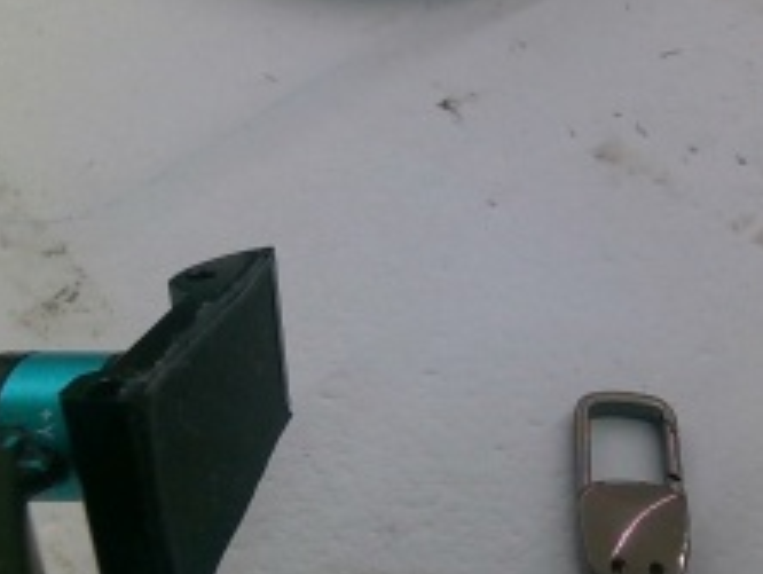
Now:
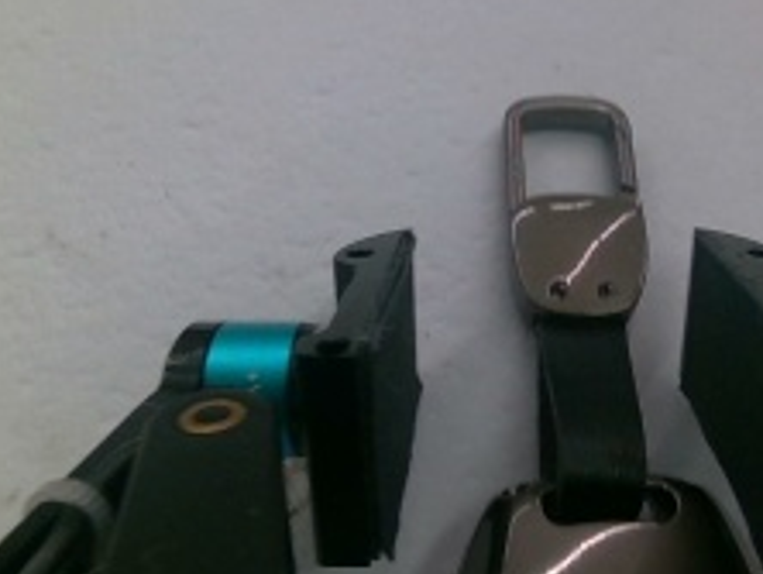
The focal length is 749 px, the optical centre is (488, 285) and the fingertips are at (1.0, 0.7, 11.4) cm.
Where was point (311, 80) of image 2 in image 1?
[421, 362]
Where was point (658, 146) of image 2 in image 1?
[699, 434]
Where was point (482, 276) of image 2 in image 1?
[553, 543]
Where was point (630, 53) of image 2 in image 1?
[678, 351]
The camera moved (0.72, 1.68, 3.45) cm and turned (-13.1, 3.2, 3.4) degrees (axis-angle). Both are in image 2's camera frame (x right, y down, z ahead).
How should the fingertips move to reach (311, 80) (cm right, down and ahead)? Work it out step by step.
In image 1: (421, 362)
Lens distortion: small
Corrected for the turn = (421, 362) rotated by (13.1, -3.2, -3.4) degrees = (378, 195)
Parallax in y = 195 - 80 = 115 px
Pixels from centre = 195 - 285 = -90 px
Depth = (focal length · move down - pixels from centre · move ahead) / parallax = (749 · 1.68 - (-90) · 3.45) / 115 = (1258.32 - (-310.5)) / 115 = 1568.82 / 115 = 13.6 cm
Right of the camera = (x - centre x) · depth / focal length = (311 - 488) · 13.6 / 749 = -3.2 cm
Down from the camera = (y - centre y) · depth / focal length = (80 - 285) · 13.6 / 749 = -3.7 cm
From the fingertips = (right, down, depth) - fingertips = (-3.2, -3.7, 13.6) - (1.0, 0.7, 11.4) = (-4.2, -4.4, 2.2) cm
If I closed now, would that point be between the fingertips? no
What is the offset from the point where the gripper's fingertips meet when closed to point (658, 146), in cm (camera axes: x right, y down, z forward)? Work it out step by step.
In image 1: (699, 434)
Lens distortion: small
Corrected for the turn = (699, 434) rotated by (13.1, -3.2, -3.4) degrees = (654, 249)
Parallax in y = 249 - 146 = 103 px
Pixels from centre = 249 - 285 = -36 px
Depth = (focal length · move down - pixels from centre · move ahead) / parallax = (749 · 1.68 - (-36) · 3.45) / 103 = (1258.32 - (-124.2)) / 103 = 1382.52 / 103 = 13.4 cm
Right of the camera = (x - centre x) · depth / focal length = (658 - 488) · 13.4 / 749 = 3.0 cm
Down from the camera = (y - centre y) · depth / focal length = (146 - 285) · 13.4 / 749 = -2.5 cm
From the fingertips = (right, down, depth) - fingertips = (3.0, -2.5, 13.4) - (1.0, 0.7, 11.4) = (2.0, -3.2, 2.0) cm
If I closed now, would that point be between the fingertips? no
